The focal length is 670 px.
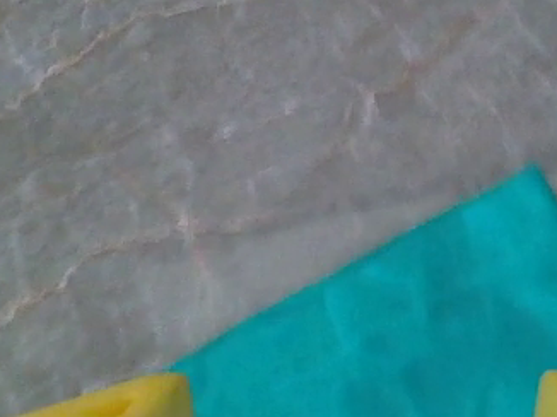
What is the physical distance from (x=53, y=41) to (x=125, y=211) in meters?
0.07

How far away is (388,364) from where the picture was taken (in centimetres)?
17.4

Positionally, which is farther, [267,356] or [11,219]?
[11,219]

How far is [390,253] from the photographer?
17.7cm

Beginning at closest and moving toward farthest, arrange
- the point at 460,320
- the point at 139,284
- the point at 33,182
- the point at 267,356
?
1. the point at 460,320
2. the point at 267,356
3. the point at 139,284
4. the point at 33,182

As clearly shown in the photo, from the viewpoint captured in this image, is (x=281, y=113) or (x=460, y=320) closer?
(x=460, y=320)

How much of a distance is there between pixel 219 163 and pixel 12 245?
8.4 cm

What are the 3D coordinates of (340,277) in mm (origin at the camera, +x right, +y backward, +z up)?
(17, -183, -19)

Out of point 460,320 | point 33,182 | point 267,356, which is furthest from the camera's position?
point 33,182

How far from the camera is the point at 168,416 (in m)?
0.09

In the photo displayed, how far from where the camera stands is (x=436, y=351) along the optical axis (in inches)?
6.66

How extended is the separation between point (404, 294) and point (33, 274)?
0.13 metres

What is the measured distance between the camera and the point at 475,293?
16.6cm

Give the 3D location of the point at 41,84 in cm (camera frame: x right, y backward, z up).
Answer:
(-8.2, -24.1, 4.4)

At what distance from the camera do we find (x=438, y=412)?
0.17 metres

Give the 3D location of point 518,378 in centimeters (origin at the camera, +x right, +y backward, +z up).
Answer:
(5.8, -16.0, -4.1)

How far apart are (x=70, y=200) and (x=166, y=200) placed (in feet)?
0.12

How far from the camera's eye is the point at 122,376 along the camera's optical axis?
8.54 inches

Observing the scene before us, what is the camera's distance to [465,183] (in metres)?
0.17

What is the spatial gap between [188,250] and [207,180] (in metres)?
0.02

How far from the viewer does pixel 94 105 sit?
0.23 m

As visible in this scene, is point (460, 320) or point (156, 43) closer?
point (460, 320)
